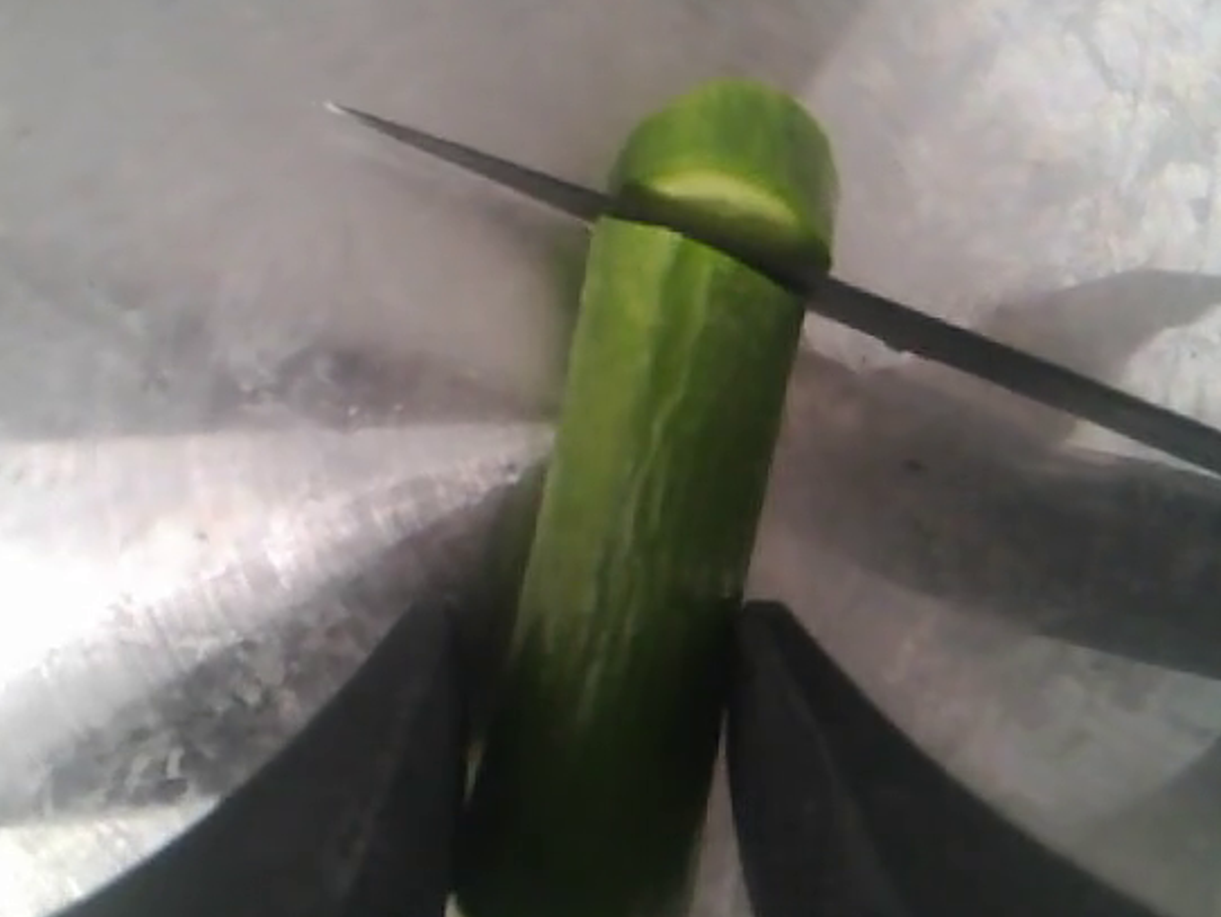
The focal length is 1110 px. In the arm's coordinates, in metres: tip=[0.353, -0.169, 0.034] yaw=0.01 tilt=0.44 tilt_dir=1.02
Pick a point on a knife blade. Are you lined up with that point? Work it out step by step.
Knife blade: pixel (969, 348)
Going straight down, the gripper lands at: (576, 661)
Gap right in the image ≈ 0.051 m
Gap up in the image ≈ 0.036 m
Image right, in the arm's axes = (cos(yaw), sin(yaw)) = (cos(0.01), sin(0.01)) = (1.000, 0.010)
Image up, in the arm's axes = (-sin(yaw), cos(yaw)) = (-0.010, 1.000)
Move = gap right × image right + gap up × image up = 0.051 × (1.000, 0.010) + 0.036 × (-0.010, 1.000) = (0.051, 0.037) m
New position = tip + move = (0.353, -0.169) + (0.051, 0.037) = (0.404, -0.132) m
Distance to move = √(0.051² + 0.037²) = 0.063 m
Lined up (within 0.02 m)? 0.063 ≥ 0.02, so no
